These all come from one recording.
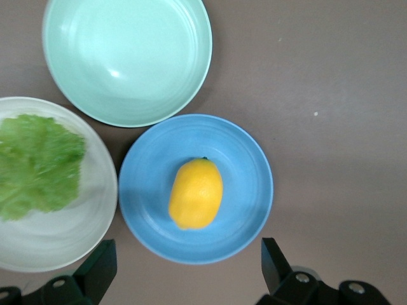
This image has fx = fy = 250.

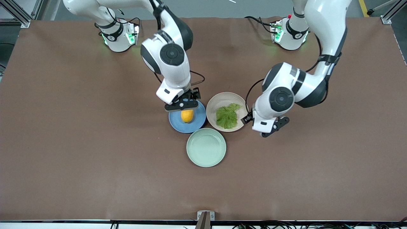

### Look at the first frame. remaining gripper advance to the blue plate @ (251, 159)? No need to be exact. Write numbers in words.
sixteen centimetres

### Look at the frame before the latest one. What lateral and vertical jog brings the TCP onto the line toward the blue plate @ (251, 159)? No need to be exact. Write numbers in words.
seven centimetres right, then three centimetres up

